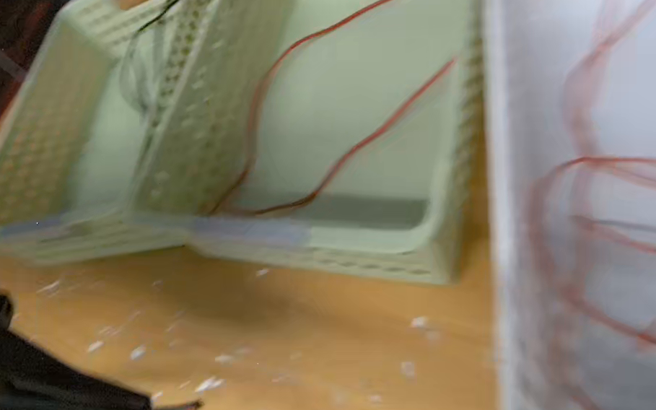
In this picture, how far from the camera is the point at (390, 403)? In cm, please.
27.4 cm from the camera.
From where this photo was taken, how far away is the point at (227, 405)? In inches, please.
The depth is 12.3 in.
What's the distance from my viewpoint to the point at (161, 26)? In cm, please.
Estimated at 54.4 cm.
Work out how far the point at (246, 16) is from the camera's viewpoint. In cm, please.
41.8 cm or so.
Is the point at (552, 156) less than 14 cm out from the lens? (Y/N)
N.
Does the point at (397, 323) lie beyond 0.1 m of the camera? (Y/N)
Y.
